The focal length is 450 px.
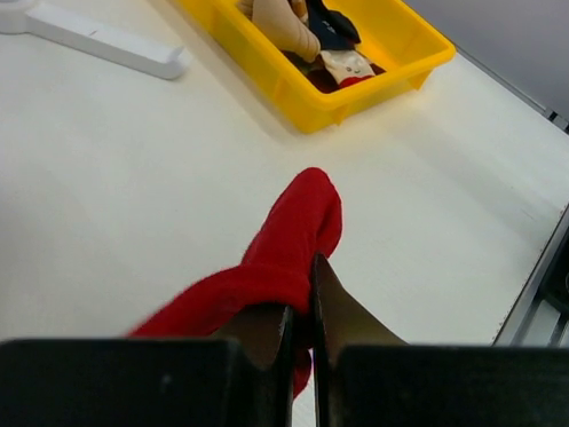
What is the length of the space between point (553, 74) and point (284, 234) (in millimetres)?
744

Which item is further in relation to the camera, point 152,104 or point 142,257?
point 152,104

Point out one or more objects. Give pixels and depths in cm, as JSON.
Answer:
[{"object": "red sock", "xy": [289, 250], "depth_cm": 11.5}, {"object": "yellow tray", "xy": [415, 49], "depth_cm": 57.0}]

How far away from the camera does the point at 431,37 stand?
1.802 feet

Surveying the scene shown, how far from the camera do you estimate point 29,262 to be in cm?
32.8

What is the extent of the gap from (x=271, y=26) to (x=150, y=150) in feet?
0.575

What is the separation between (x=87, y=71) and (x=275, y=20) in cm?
19.0

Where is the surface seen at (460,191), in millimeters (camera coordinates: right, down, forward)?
(194, -24, 484)

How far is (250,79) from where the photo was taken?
0.497 meters

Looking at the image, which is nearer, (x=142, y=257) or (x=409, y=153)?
(x=142, y=257)

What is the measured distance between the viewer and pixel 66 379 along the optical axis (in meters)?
0.033

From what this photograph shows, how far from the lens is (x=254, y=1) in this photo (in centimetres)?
43.4

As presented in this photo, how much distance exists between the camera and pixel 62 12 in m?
0.454

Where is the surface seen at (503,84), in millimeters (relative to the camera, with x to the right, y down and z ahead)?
(351, -208, 694)

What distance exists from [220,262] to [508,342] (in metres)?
0.263

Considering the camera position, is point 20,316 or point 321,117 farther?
point 321,117

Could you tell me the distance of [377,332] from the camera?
3.21 inches

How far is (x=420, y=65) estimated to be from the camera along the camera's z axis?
1.624 feet
